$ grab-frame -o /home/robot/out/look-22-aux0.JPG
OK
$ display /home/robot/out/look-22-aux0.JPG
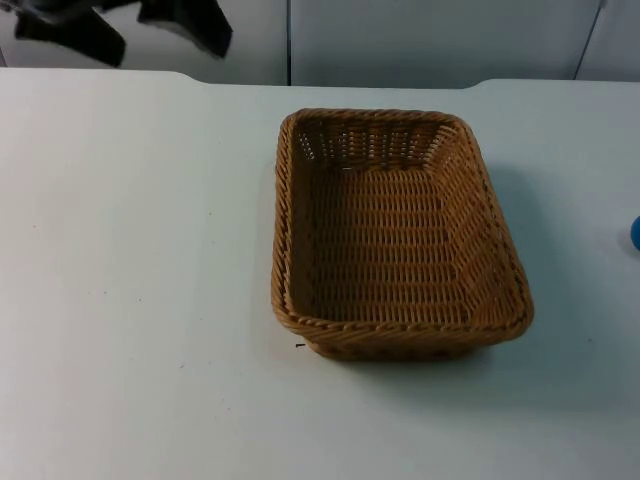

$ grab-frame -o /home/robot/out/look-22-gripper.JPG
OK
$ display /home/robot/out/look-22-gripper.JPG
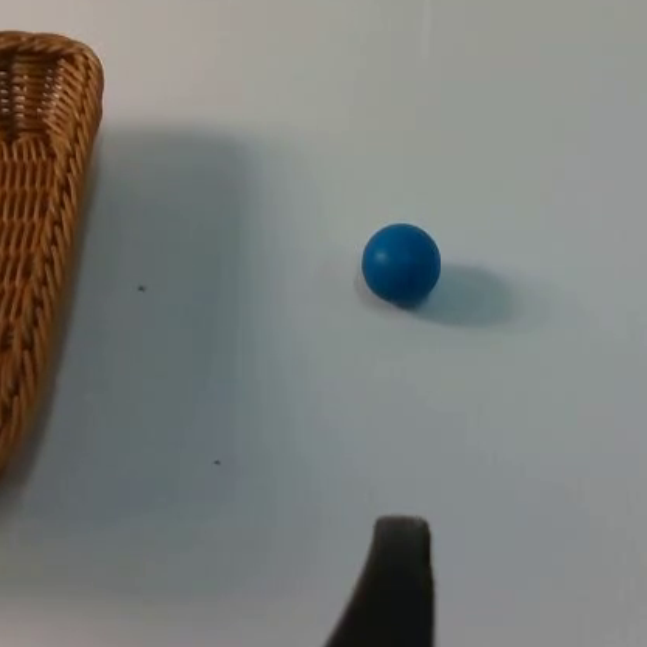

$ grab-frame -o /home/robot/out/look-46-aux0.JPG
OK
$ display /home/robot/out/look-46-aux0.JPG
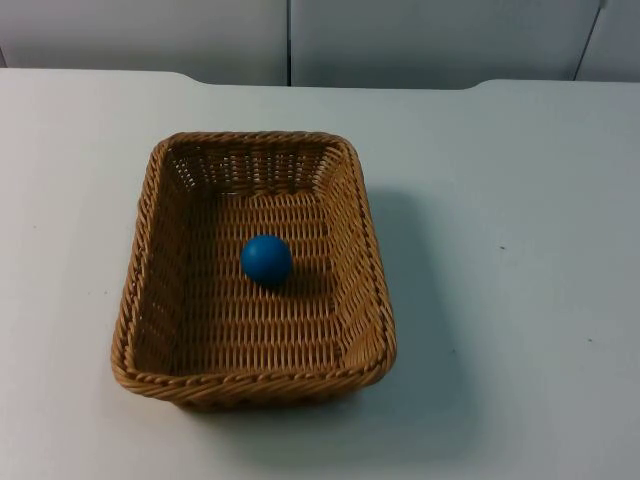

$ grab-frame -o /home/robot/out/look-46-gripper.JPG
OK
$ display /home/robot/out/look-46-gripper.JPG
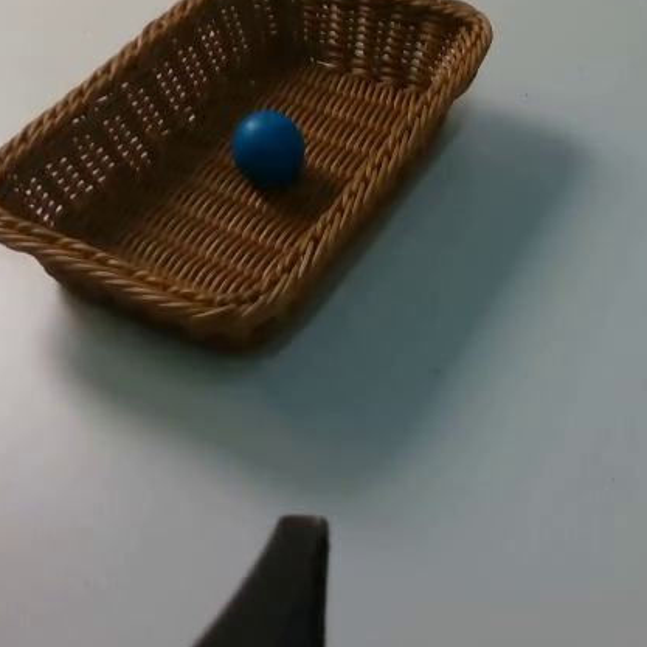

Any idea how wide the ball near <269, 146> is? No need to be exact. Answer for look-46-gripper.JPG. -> 0.04 m
